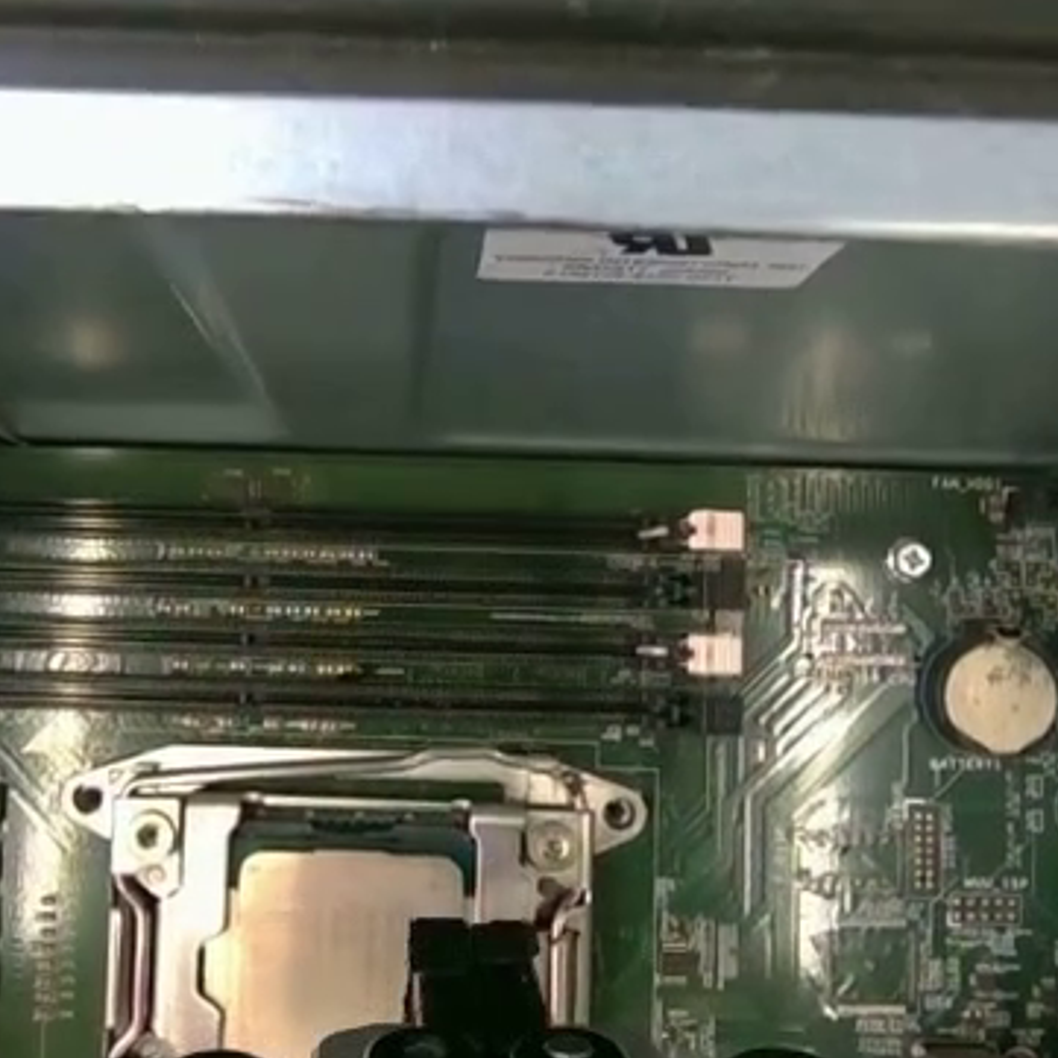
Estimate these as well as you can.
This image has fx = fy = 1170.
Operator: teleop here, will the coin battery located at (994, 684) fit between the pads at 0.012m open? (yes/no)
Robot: No.
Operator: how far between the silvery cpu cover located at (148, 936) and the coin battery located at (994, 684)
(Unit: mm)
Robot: 153mm.
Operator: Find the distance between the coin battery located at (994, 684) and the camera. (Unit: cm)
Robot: 20.2cm.
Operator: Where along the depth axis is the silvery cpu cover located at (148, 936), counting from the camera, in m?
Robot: 0.199m.
